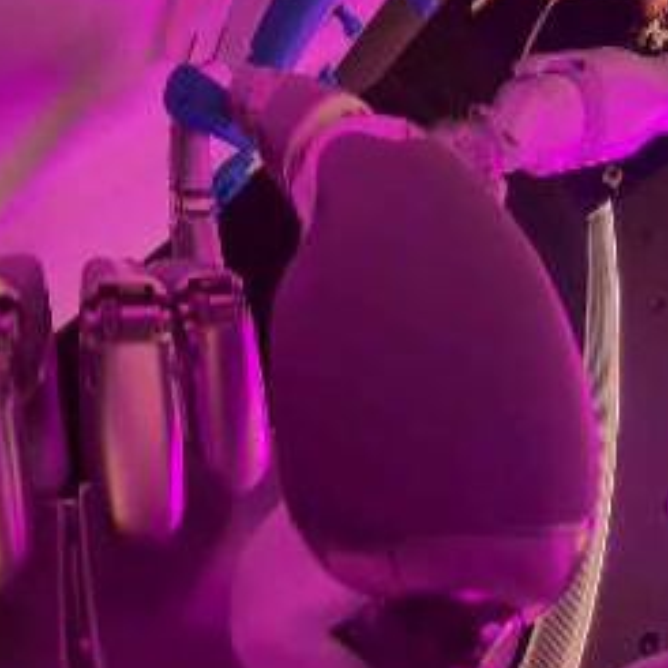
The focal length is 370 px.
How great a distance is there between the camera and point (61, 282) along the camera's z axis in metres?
0.212

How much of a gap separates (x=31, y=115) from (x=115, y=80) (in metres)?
0.037

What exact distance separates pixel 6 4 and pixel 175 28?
0.229ft

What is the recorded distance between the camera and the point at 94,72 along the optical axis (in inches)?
3.74

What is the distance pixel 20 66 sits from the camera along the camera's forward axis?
6.6 centimetres

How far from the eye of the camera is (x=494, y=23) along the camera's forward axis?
1.707 meters

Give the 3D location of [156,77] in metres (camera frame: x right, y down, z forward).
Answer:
(-0.077, -0.089, 0.129)

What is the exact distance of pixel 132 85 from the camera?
0.119 meters

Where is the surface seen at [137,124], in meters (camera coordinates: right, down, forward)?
(-0.095, -0.079, 0.146)

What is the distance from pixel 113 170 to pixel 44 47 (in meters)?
0.097

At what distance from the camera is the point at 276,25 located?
12.7cm

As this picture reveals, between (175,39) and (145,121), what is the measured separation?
5.2 cm

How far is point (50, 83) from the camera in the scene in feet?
0.266

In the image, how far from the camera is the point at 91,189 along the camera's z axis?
15.7 centimetres

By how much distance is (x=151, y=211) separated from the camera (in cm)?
25.9

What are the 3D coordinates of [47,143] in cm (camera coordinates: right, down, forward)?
(-11.0, -5.4, 10.2)
